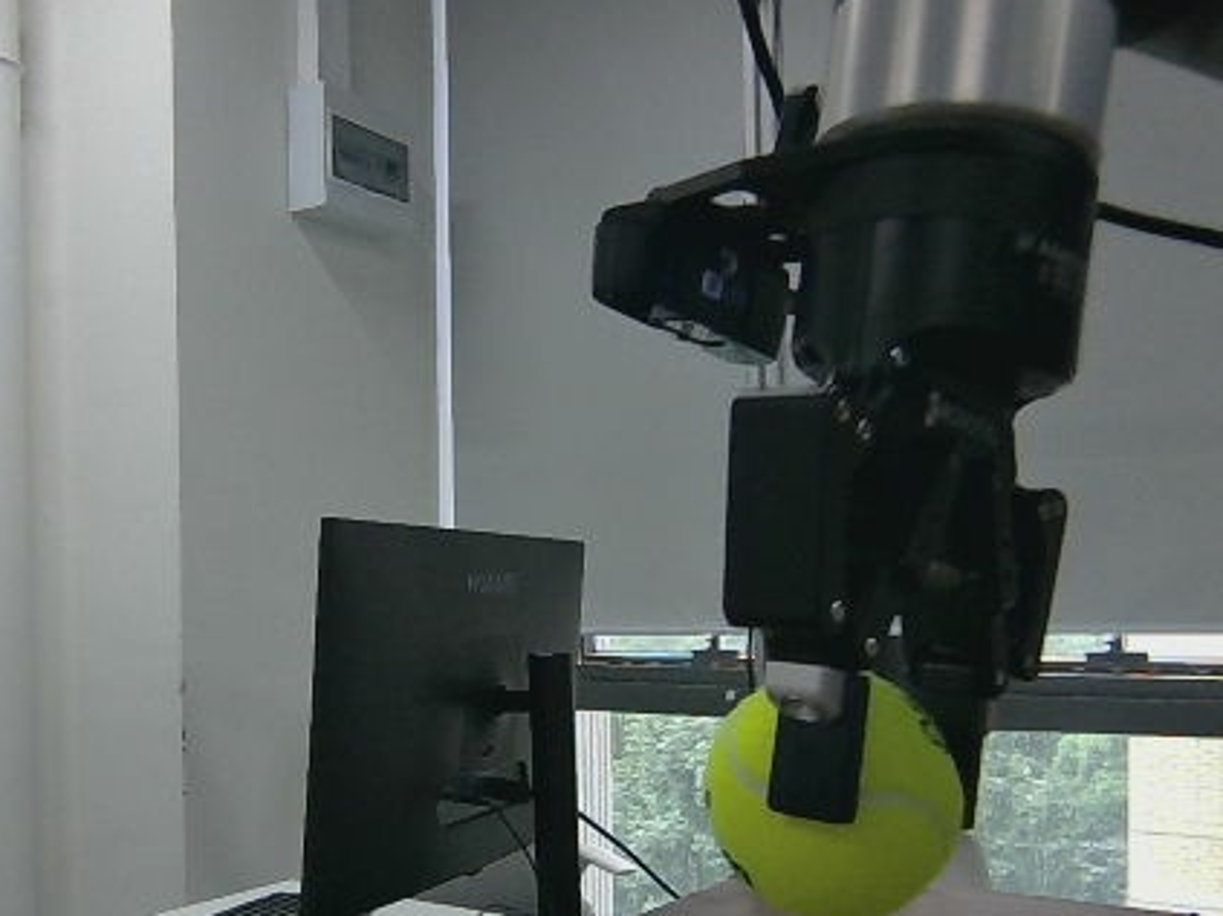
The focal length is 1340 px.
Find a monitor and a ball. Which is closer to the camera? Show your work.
Monitor: at (449, 628), depth ≈ 119.3 cm
Ball: at (837, 874), depth ≈ 33.8 cm
Depths: 33.8 < 119.3
Closer: ball
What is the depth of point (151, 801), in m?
2.45
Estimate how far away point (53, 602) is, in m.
2.56
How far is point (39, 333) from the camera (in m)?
2.56
